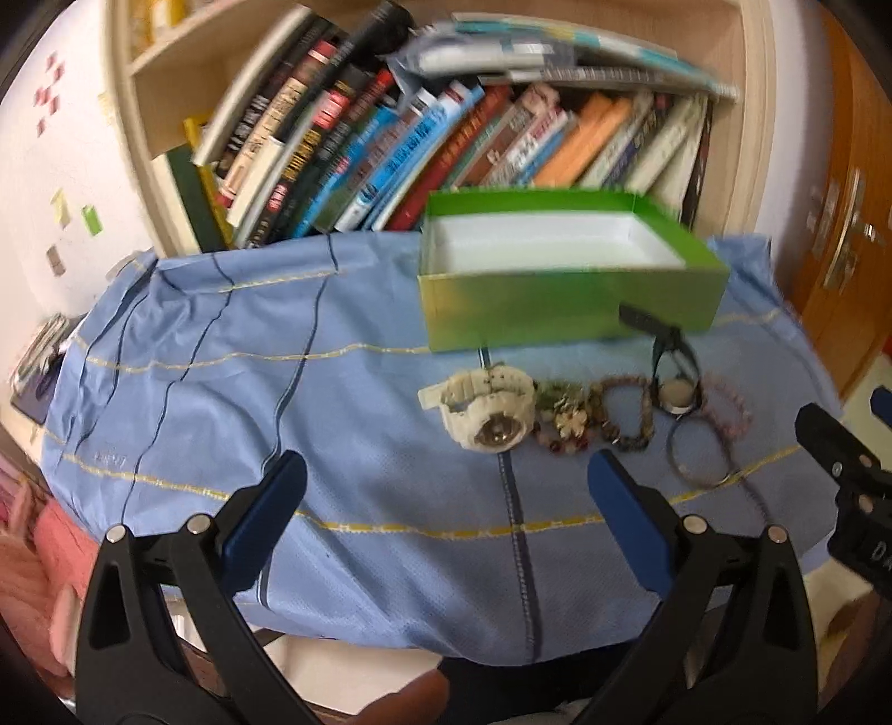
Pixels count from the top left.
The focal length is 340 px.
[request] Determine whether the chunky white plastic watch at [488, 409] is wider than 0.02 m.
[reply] Yes
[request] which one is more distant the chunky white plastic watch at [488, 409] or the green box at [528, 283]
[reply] The green box
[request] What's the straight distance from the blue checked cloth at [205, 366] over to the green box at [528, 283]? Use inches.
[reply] 13.2 in
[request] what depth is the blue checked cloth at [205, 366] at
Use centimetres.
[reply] 30.8 cm
